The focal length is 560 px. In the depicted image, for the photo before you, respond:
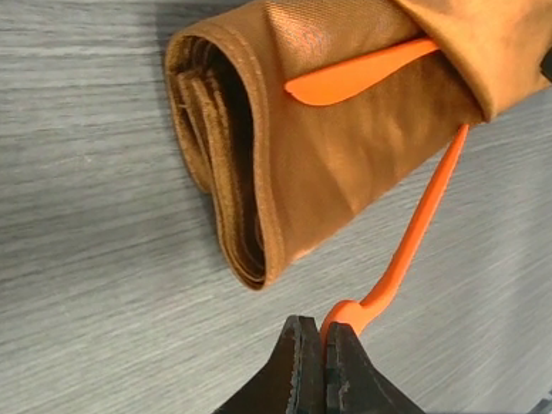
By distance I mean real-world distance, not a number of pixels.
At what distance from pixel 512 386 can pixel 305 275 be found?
0.328 metres

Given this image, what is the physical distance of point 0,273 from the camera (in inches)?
5.80

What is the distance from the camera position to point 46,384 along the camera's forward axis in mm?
162

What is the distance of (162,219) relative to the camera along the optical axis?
176 mm

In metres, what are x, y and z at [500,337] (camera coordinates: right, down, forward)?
(0.171, 0.099, 0.404)

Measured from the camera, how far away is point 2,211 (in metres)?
0.144

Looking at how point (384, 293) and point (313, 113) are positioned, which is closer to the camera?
point (384, 293)

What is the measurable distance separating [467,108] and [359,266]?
0.291ft

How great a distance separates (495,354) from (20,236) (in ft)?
1.201

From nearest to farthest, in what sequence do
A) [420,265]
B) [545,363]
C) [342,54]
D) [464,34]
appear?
1. [342,54]
2. [464,34]
3. [420,265]
4. [545,363]

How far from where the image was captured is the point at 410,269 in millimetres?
286

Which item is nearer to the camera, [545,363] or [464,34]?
[464,34]

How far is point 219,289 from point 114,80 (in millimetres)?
79

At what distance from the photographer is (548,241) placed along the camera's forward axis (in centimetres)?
42.2

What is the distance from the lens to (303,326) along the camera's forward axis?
13.7 centimetres

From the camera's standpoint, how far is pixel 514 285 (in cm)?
39.6

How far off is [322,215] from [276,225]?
2.7cm

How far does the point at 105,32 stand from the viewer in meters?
0.151

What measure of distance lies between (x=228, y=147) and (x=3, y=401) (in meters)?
0.094

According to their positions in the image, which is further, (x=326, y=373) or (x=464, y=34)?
(x=464, y=34)

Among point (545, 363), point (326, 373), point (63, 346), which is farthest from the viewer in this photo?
point (545, 363)

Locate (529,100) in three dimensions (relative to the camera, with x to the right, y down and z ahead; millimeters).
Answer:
(154, -65, 331)

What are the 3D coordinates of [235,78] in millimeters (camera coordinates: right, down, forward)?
(-11, -35, 161)
